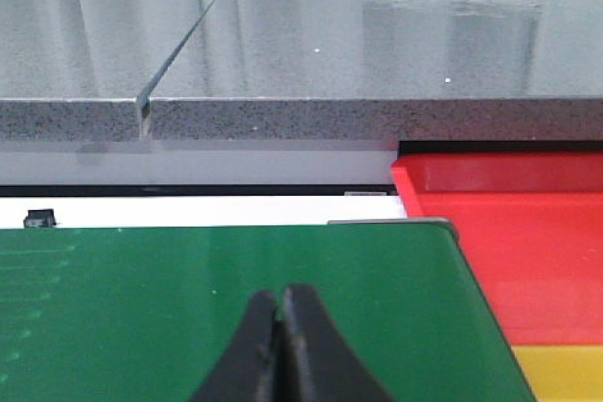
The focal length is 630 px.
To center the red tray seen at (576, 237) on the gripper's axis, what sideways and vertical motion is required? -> It's 23.1cm right and 15.2cm down.
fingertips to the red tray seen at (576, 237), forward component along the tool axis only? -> Looks like 33.6cm.
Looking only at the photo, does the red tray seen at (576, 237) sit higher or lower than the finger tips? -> The red tray seen at (576, 237) is higher in the photo.
